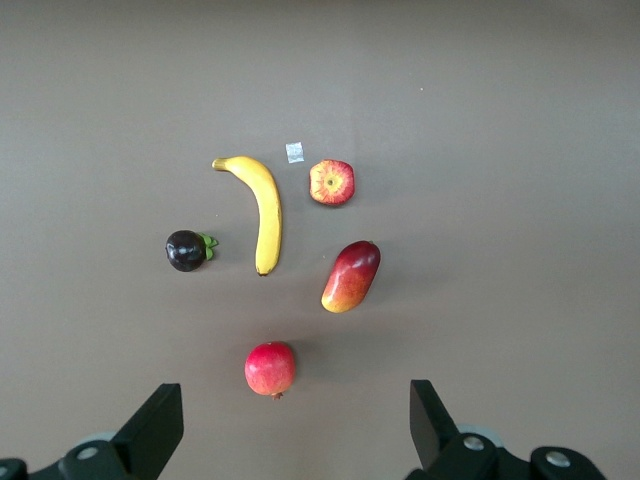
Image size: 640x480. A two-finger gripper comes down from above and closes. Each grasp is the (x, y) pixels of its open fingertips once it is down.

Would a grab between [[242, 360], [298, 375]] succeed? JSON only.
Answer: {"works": true}

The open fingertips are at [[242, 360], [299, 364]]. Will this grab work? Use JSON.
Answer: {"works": true}

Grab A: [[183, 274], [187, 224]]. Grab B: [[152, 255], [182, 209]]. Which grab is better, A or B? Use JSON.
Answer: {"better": "A", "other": "slips"}

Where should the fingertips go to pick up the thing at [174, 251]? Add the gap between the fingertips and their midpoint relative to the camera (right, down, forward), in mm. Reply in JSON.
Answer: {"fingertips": [[179, 223], [202, 272]], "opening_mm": 82, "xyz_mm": [-201, 6, 588]}

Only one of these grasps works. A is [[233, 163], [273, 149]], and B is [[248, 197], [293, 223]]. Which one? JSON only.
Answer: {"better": "B", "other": "finger_hits_object"}

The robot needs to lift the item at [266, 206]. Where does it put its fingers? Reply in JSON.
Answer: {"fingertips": [[254, 212], [287, 198]]}

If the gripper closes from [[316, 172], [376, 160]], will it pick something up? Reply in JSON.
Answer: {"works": false, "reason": "finger_hits_object"}

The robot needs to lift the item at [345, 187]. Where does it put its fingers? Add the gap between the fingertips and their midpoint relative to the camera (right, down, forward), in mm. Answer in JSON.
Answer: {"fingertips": [[304, 182], [359, 182]], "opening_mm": 81, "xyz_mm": [13, -91, 576]}

